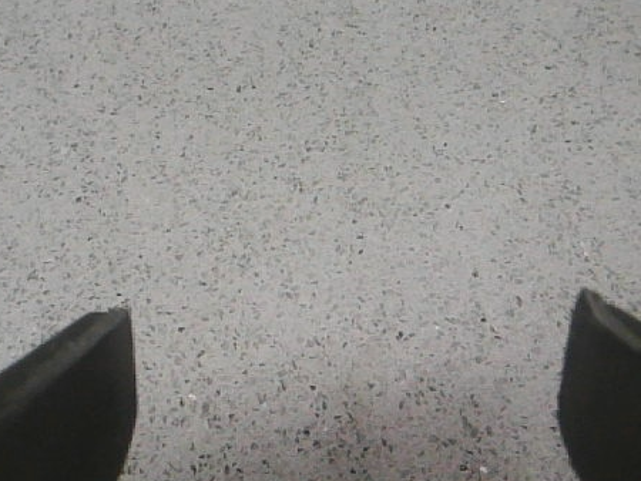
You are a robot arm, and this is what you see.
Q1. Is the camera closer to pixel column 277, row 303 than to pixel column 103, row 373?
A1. nope

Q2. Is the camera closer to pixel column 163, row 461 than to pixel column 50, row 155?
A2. yep

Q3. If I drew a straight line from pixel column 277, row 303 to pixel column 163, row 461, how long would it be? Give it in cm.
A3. roughly 7 cm

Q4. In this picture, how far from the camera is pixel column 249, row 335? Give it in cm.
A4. About 28 cm from the camera.

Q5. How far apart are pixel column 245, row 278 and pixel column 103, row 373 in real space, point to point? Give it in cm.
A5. roughly 19 cm

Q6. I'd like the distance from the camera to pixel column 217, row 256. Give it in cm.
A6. Maybe 30 cm.

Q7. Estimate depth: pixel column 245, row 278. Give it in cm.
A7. About 29 cm.

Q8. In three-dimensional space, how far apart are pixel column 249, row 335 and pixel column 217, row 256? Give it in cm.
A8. My estimate is 4 cm.

